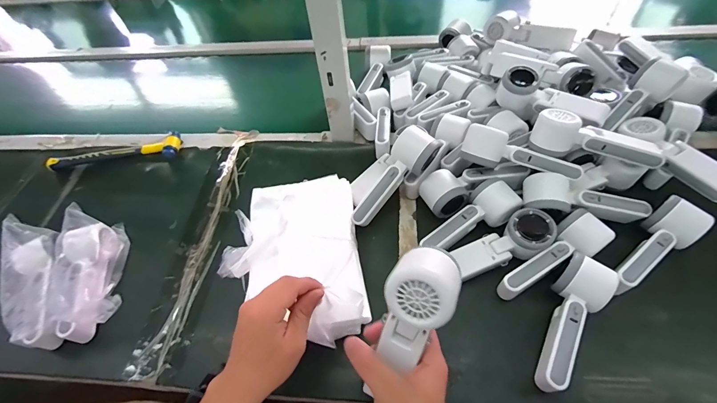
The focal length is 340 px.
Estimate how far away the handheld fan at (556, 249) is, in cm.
44.1
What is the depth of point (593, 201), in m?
0.448
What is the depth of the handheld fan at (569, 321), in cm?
40.0
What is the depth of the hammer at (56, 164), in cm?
65.1
